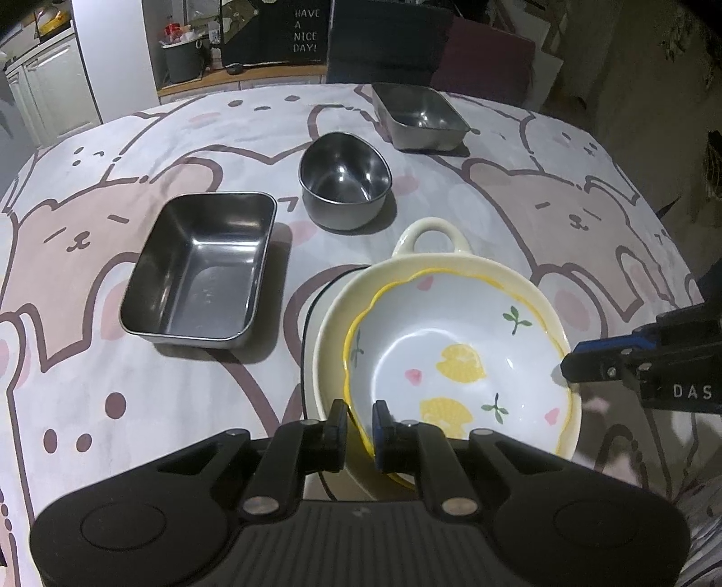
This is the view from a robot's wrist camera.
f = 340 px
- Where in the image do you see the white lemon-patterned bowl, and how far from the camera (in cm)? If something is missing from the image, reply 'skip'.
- 455,356, 23.2 centimeters
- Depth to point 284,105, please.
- 41.4 centimeters.
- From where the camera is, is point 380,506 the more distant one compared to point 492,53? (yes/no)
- No.
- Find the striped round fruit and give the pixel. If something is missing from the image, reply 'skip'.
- skip
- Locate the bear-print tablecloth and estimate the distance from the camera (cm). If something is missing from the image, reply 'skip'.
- 112,384, 21.8 centimeters
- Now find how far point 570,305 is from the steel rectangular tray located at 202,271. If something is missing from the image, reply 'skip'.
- 36.7 centimeters.
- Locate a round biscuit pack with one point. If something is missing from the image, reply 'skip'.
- skip
